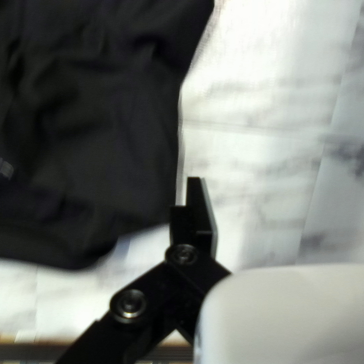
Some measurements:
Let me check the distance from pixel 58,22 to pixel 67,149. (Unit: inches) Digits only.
4.4
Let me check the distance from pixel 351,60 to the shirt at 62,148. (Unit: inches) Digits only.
12.0
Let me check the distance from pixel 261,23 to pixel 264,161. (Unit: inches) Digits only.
5.5
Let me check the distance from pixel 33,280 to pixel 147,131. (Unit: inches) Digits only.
8.3
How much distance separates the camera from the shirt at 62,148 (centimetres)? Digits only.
32.5
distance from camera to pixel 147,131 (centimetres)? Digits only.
34.2
